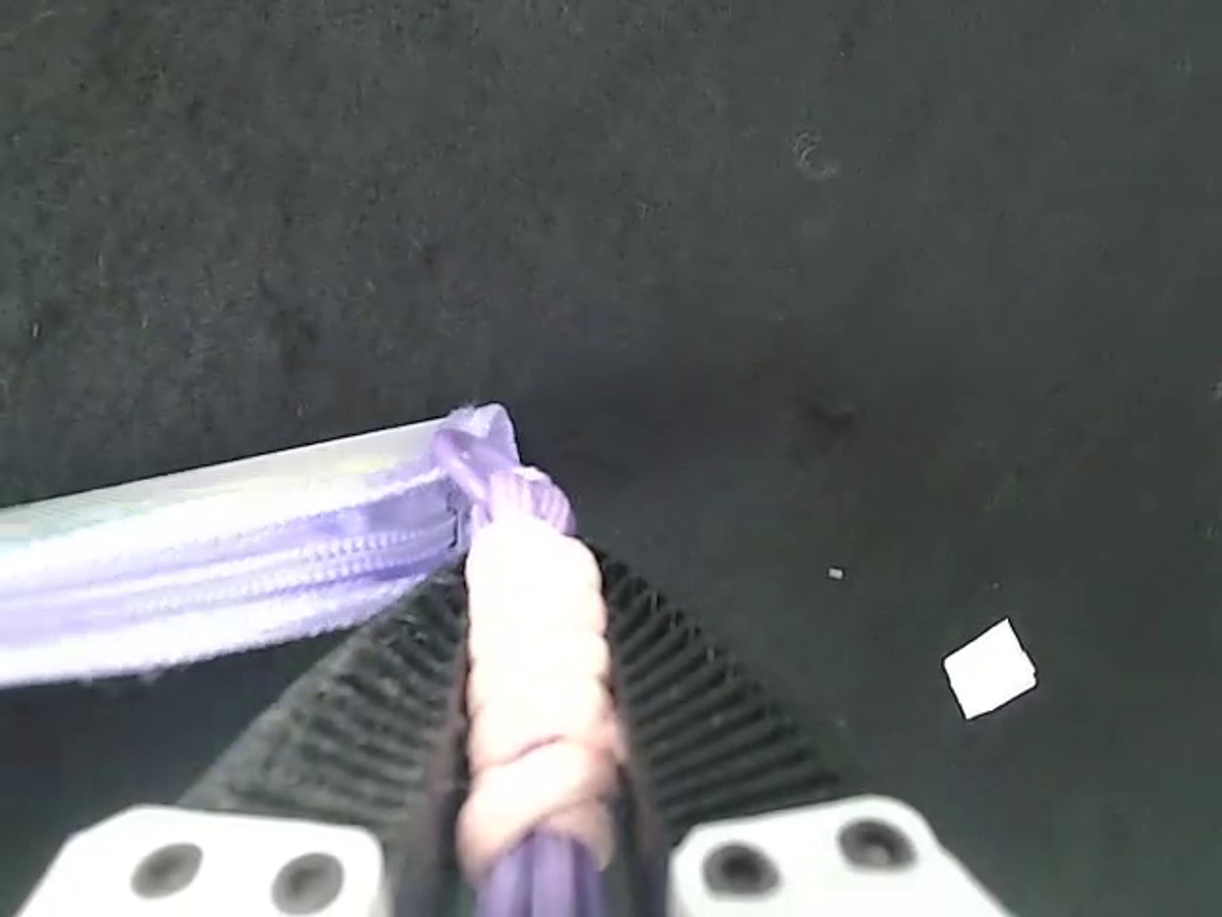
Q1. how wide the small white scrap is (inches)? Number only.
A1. 1.0

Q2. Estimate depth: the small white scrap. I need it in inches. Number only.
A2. 10.4

